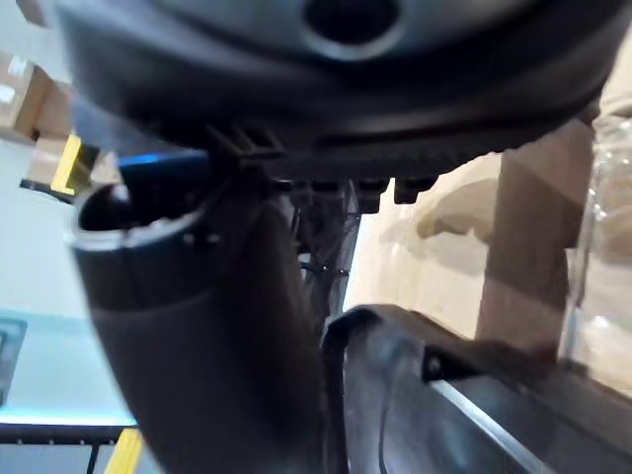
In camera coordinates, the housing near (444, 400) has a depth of 4.1 in.
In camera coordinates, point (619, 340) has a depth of 4.0 in.
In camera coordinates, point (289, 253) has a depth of 2.8 in.
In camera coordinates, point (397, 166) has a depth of 3.0 in.
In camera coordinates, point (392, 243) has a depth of 7.3 in.
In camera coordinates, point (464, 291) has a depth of 5.2 in.
